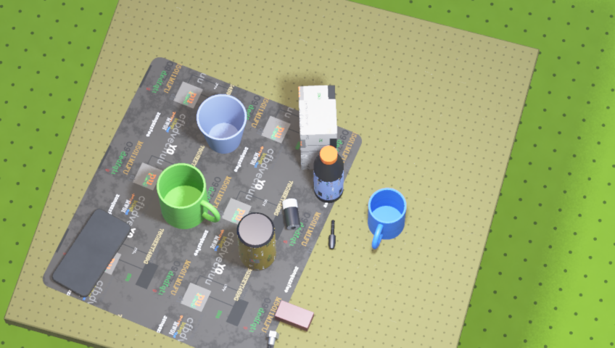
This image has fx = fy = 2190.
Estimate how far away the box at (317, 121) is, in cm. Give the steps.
Physical size ≈ 12.2 cm
Edge pixels: (316, 85), (319, 153)
Size in the image = √((319 − 316)² + (153 − 85)²) = 68 px
Distance from the camera = focal length × physical size ÷ size in the image = 2190 × 12.2 ÷ 68 = 392.9 cm
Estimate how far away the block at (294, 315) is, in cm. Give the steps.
Physical size ≈ 6.1 cm
Edge pixels: (278, 309), (310, 322)
Size in the image = √((310 − 278)² + (322 − 309)²) = 35 px
Distance from the camera = focal length × physical size ÷ size in the image = 2190 × 6.1 ÷ 35 = 381.7 cm
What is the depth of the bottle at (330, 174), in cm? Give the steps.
Physical size ≈ 5.1 cm
Edge pixels: (314, 174), (343, 174)
Size in the image = 343 − 314 = 29 px
Distance from the camera = focal length × physical size ÷ size in the image = 2190 × 5.1 ÷ 29 = 385.1 cm
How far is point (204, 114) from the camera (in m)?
3.935
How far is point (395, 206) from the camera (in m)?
3.918
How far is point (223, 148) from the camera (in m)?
3.940
